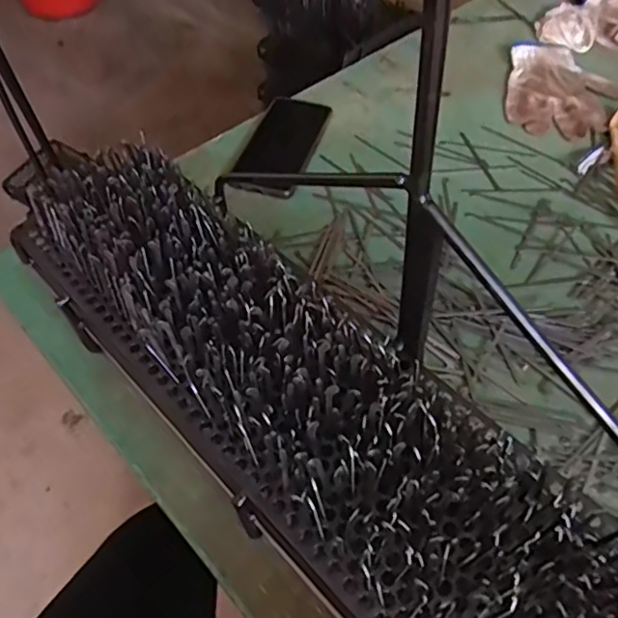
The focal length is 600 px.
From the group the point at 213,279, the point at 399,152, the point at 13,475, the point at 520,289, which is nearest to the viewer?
the point at 213,279

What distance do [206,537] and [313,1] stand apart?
1.399 metres

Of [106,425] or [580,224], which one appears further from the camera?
[580,224]

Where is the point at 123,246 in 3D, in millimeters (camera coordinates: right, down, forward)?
(-133, -44, 431)

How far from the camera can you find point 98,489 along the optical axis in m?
1.065

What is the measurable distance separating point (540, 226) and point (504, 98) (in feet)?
0.744

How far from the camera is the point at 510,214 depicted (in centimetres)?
63.8

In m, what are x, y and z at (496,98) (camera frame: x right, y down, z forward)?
(0.237, -0.266, 0.762)

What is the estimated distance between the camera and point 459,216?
63.7 cm

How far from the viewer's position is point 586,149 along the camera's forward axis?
69.6cm

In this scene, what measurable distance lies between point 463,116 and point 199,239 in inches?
17.88

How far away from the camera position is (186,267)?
0.414 meters

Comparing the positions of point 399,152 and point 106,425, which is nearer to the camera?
point 106,425

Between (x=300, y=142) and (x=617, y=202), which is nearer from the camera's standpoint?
(x=617, y=202)

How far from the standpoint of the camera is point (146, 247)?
0.428 metres

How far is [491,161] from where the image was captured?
692 mm

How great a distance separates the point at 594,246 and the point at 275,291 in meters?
0.369

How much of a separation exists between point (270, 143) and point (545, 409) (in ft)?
1.369

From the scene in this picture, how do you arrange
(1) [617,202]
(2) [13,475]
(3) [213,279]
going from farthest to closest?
(2) [13,475] → (1) [617,202] → (3) [213,279]

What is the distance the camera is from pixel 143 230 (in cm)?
43.9

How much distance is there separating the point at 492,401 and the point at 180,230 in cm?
28.3

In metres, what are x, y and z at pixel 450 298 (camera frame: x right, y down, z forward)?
(0.131, -0.009, 0.558)

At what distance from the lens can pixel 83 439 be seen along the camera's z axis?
3.724ft
